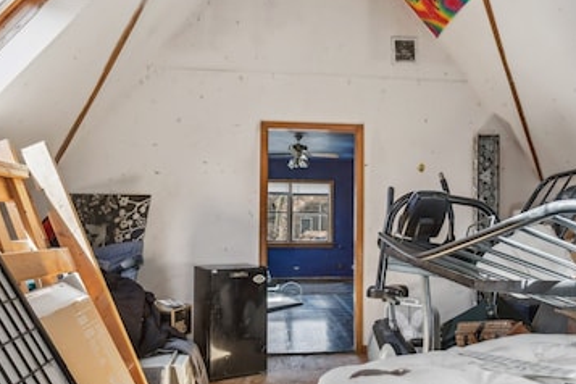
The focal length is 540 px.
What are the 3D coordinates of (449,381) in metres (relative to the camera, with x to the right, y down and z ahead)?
(0.29, 0.34, 0.92)

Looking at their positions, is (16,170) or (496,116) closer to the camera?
(16,170)

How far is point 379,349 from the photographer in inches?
130

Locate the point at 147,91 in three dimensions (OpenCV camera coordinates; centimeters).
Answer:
(-109, -80, 448)

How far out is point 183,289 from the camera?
14.4ft

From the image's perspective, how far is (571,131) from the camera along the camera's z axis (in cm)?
389

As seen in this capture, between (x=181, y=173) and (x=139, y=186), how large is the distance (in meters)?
0.33

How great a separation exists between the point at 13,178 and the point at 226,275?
164 cm

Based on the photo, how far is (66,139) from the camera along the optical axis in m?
4.17

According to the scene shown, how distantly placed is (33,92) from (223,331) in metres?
1.89

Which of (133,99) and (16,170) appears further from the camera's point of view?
(133,99)

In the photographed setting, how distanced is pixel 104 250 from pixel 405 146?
98.9 inches

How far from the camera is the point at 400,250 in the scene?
148 cm

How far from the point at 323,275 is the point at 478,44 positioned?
252 inches

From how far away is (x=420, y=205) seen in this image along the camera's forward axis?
231cm

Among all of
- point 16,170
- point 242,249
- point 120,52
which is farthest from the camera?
point 242,249

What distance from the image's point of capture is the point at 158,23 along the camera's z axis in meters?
4.01

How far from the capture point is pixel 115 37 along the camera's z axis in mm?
3586

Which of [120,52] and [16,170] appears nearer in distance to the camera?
[16,170]

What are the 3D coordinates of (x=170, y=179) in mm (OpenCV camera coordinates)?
(-920, -92, 4454)

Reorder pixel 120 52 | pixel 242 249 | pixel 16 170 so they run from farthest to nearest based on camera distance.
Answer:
1. pixel 242 249
2. pixel 120 52
3. pixel 16 170

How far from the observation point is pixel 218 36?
4.55 meters

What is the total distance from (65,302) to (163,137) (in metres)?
2.51
